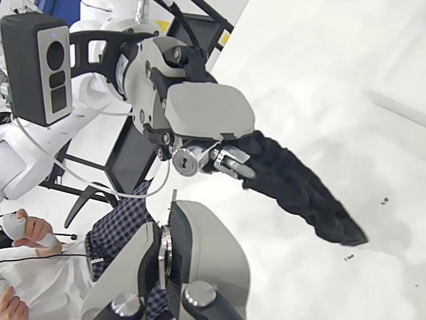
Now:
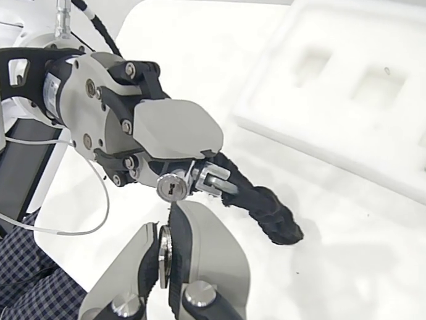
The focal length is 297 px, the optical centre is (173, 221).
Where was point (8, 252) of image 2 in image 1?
[124, 213]
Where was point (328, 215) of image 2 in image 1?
out of view
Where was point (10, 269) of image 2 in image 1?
[124, 228]
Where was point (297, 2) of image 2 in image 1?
out of view
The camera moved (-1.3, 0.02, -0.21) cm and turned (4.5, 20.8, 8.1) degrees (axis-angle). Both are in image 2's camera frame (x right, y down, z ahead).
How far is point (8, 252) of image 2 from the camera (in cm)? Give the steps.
Same point in image 1: (124, 213)
Lens distortion: small
With the camera's turn undone = (124, 213) rotated by (-4.5, -20.8, -8.1) degrees = (1, 253)
Disparity in x = 1 − 8 = -7 px, too small to triangulate
Depth by eye ≈ 81.5 cm
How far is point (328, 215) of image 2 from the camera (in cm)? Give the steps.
Same point in image 1: out of view, so can't triangulate
Depth by eye ≈ 39.0 cm
